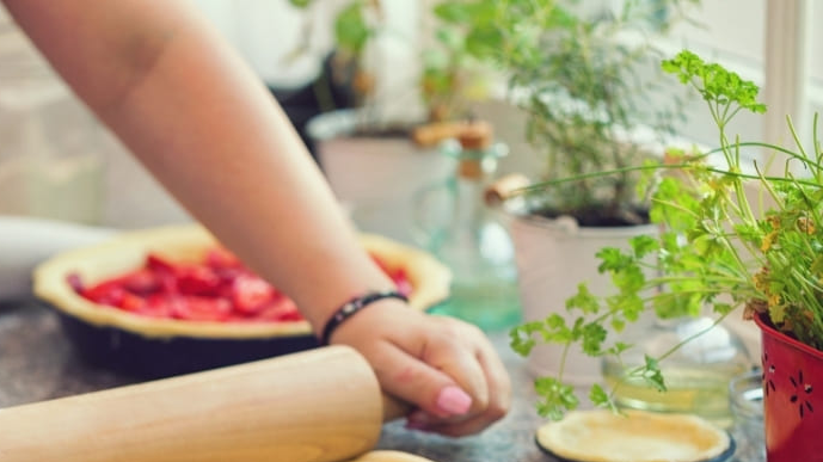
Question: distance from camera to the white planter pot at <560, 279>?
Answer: Estimated at 1.42 m.

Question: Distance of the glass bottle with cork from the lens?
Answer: Roughly 1.64 m from the viewpoint.

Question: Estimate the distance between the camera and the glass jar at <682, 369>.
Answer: Approximately 1.33 m.

